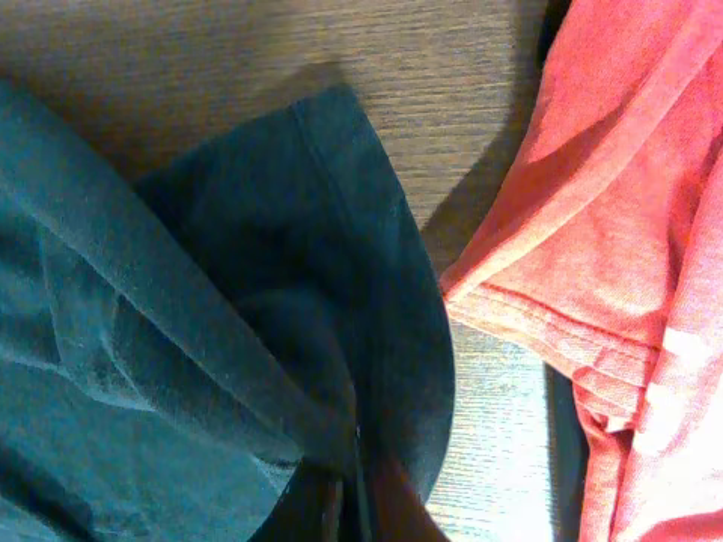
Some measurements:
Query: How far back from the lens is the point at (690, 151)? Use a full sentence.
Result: The depth of the point at (690, 151) is 15.3cm.
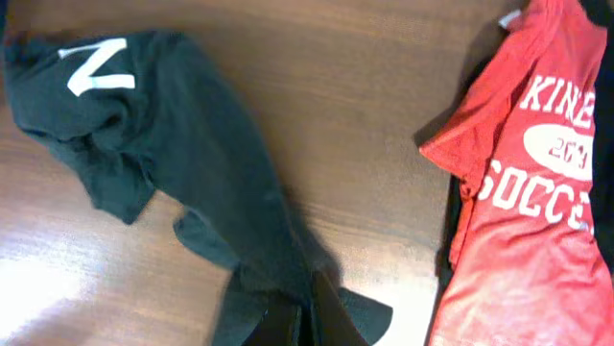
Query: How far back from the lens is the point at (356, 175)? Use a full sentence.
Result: The depth of the point at (356, 175) is 42.5cm.
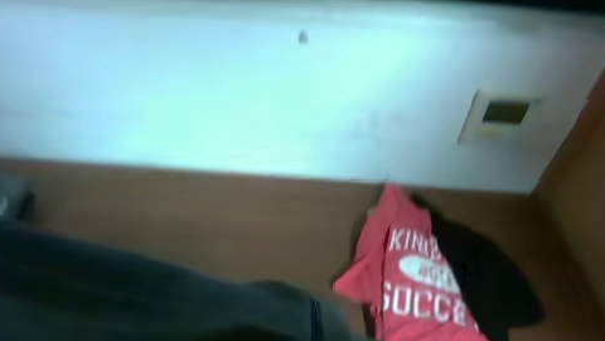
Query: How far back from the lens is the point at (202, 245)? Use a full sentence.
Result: The depth of the point at (202, 245) is 77.8cm.
